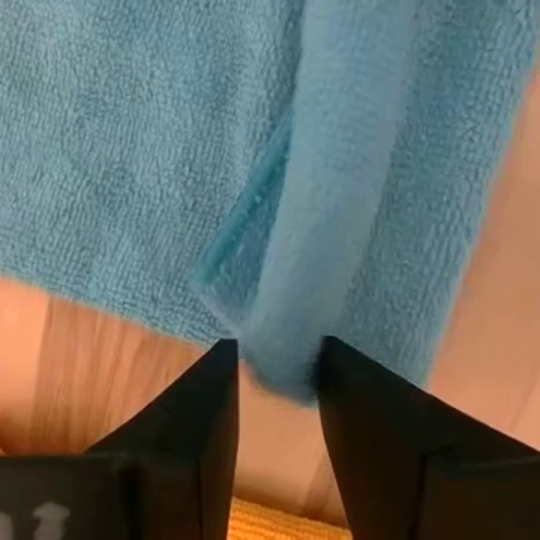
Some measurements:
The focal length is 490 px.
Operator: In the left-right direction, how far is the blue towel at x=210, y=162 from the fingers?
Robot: 1.5 centimeters to the left
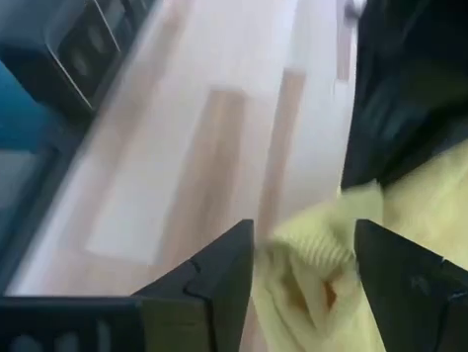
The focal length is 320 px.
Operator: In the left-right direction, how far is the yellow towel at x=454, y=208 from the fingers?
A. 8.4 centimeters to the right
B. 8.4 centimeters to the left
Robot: A
